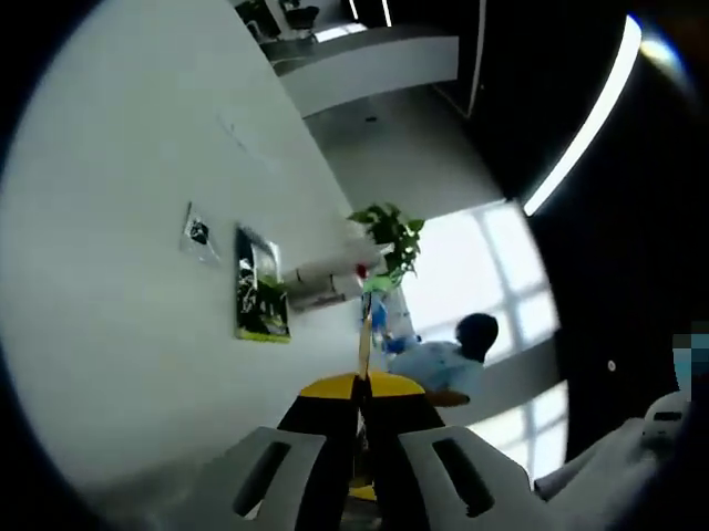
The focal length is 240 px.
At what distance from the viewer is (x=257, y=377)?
226 mm

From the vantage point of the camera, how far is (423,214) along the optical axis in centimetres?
251.9

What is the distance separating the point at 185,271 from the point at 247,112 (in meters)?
0.381

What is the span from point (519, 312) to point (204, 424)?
2789mm

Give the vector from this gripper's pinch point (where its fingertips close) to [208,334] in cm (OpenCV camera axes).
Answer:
(-13.7, 1.4, 5.6)

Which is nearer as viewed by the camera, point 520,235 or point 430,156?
point 520,235

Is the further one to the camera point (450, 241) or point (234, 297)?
point (450, 241)

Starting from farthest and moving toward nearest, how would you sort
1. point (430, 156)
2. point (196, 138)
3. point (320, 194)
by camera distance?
point (430, 156) > point (320, 194) > point (196, 138)

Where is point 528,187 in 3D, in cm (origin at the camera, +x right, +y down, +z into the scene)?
(219.1, -100.4, 231.6)

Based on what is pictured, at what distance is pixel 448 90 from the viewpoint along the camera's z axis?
8.991 ft

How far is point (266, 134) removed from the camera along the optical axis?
1.468 ft

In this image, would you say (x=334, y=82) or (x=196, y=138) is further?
(x=334, y=82)

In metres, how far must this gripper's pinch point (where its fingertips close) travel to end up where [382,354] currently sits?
1.006

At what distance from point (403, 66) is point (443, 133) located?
1105mm

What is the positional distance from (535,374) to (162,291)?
307.9 centimetres

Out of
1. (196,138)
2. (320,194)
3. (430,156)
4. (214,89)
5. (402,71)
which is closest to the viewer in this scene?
(196,138)

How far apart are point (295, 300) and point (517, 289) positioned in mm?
2630

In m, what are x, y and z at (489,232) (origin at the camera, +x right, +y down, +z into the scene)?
(1.483, -0.371, 2.363)

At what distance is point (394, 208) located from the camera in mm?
1131

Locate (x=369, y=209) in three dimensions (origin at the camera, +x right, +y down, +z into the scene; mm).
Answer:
(52, -269, 1109)

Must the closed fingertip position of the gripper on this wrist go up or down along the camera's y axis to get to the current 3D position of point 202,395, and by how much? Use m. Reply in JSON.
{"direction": "down", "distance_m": 0.059}

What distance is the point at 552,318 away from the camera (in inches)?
79.51

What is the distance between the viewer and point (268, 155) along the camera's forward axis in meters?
0.437

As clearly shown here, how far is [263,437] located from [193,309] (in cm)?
17.1

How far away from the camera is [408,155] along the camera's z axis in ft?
8.833

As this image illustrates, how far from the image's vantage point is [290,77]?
6.007 feet

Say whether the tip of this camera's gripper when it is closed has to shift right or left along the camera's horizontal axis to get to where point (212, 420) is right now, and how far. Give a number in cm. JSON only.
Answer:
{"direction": "left", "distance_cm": 12.3}
